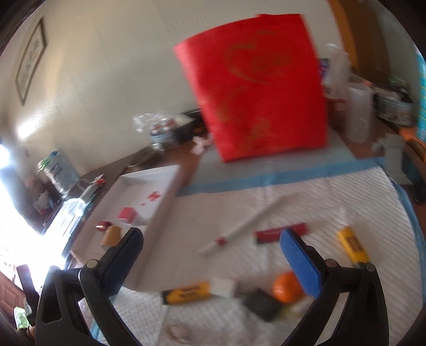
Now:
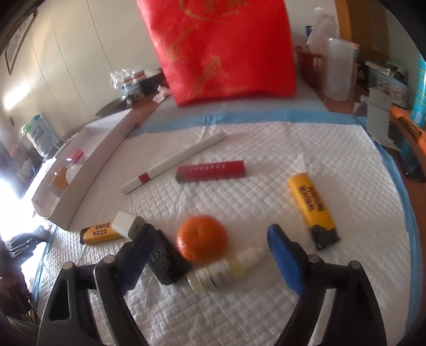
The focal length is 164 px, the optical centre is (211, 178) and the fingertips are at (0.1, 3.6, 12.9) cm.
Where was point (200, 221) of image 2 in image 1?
[294, 277]
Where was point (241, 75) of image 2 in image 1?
[285, 135]
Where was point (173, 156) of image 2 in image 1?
[245, 221]
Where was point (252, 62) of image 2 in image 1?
[294, 122]
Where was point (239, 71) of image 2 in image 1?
[283, 130]
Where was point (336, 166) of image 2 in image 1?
[367, 212]
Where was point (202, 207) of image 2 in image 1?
[283, 264]
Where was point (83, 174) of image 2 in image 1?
[148, 237]
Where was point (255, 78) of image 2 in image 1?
[297, 136]
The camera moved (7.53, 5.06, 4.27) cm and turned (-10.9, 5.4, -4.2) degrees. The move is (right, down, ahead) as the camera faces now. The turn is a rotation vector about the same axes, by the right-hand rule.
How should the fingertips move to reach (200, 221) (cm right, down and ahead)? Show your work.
In image 1: (294, 277)
Lens distortion: too large to triangulate
Estimated depth: about 12.0 cm
Right of the camera = (x - centre x) * depth / focal length = (200 - 211) * 12.0 / 164 = -0.8 cm
Down from the camera = (y - centre y) * depth / focal length = (221 - 178) * 12.0 / 164 = 3.1 cm
Offset = (right, down, depth) - fingertips = (-0.8, 3.1, 12.0) - (0.1, 3.6, 12.9) = (-0.9, -0.5, -0.9) cm
Would the fingertips close on that exact spot? yes
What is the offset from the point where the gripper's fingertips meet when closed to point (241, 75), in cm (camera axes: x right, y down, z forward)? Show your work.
In image 1: (285, 135)
Lens distortion: too large to triangulate
Estimated depth: about 24.7 cm
Right of the camera: about 5.4 cm
Down from the camera: about -18.3 cm
Offset = (right, down, depth) - fingertips = (5.4, -18.3, 24.7) - (0.1, 3.6, 12.9) = (5.3, -21.9, 11.8) cm
Would the fingertips close on that exact spot? no
